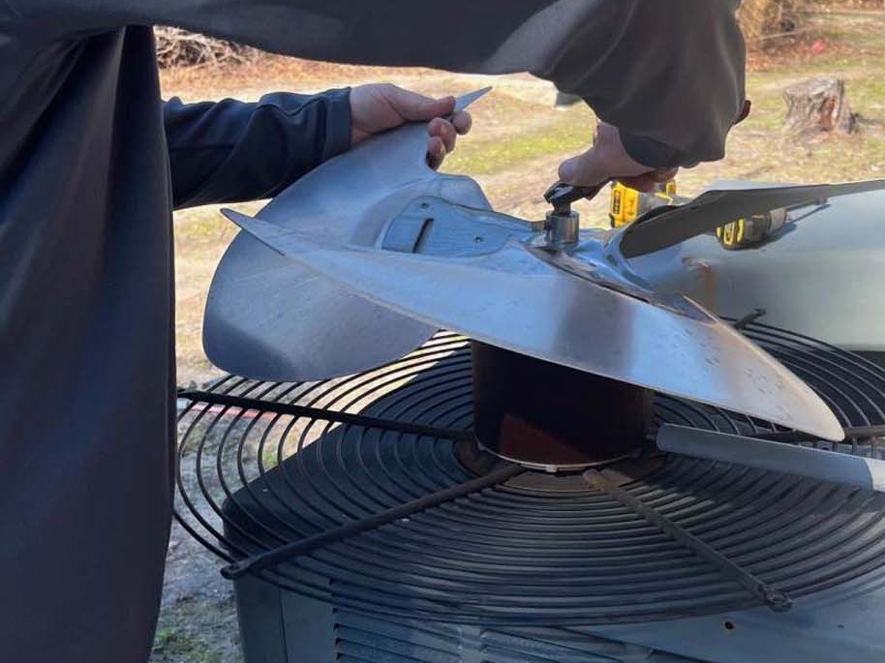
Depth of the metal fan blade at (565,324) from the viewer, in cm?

110.3 cm

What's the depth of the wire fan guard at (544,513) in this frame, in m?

1.305 m

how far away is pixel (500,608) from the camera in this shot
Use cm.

117.2 cm

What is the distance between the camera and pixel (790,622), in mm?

1143 mm

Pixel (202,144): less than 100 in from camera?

yes

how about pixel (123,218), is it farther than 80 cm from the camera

yes

